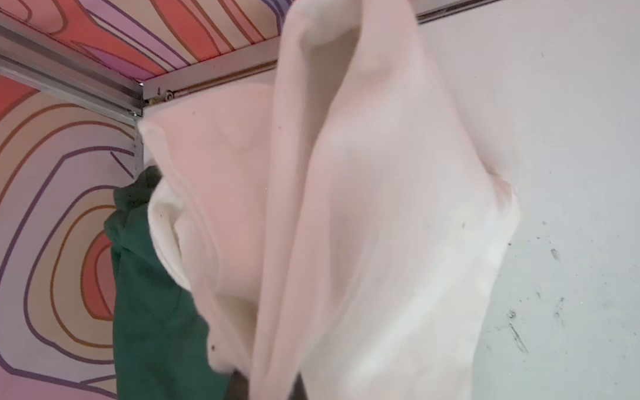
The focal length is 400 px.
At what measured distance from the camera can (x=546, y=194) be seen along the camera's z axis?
0.277m

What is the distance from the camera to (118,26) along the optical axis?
0.330 metres

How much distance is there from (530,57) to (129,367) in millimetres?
370

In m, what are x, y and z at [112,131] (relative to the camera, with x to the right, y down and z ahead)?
(-0.243, -0.074, 0.422)

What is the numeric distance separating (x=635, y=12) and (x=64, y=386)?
1.682 ft

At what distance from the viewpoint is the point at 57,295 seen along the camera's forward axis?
344 mm

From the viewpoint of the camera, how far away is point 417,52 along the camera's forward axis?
0.496 ft

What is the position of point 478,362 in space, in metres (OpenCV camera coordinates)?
(0.096, 0.094, 0.278)

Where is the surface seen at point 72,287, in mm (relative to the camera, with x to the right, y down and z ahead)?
(-245, 82, 360)

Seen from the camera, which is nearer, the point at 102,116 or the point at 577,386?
the point at 577,386

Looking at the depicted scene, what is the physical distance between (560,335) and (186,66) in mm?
379

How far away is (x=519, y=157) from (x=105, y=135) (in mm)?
395

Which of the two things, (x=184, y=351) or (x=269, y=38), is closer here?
(x=184, y=351)

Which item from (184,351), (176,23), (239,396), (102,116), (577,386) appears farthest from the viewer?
(102,116)

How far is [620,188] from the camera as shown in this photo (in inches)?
10.48

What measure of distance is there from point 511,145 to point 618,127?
0.180 ft

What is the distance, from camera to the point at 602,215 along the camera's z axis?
0.878 feet

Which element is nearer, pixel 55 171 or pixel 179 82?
pixel 55 171

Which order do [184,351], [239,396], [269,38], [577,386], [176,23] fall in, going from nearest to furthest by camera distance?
[239,396], [577,386], [184,351], [176,23], [269,38]

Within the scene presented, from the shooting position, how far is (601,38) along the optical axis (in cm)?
27.6

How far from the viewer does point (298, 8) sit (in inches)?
4.80

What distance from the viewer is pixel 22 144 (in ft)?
1.046

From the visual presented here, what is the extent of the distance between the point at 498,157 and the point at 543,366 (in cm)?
12.1
